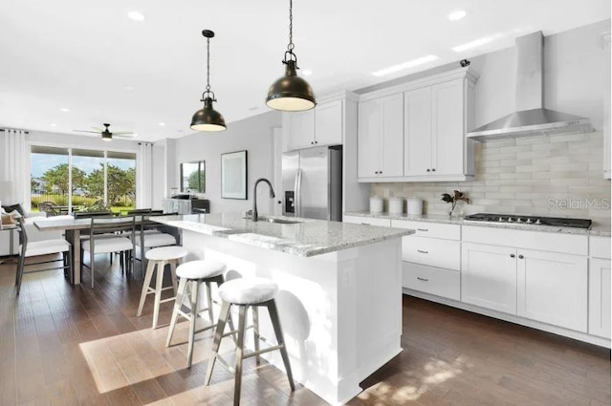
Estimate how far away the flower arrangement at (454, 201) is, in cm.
367.6
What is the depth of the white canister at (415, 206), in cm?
392.8
